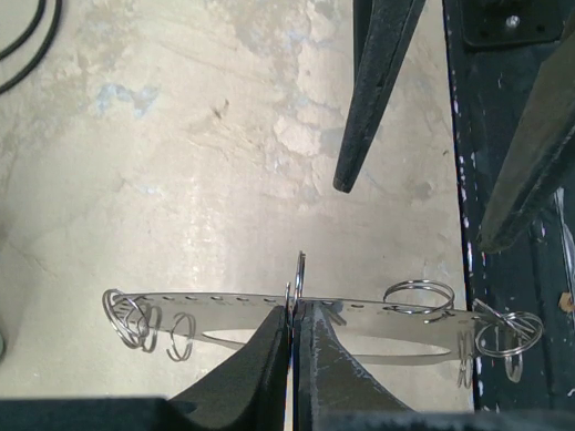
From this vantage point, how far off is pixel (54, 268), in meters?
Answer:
0.369 meters from the camera.
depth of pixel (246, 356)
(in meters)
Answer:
0.100 meters.
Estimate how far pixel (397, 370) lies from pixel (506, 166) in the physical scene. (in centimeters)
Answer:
Looks like 20.8 centimeters.
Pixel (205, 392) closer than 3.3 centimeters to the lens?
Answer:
no
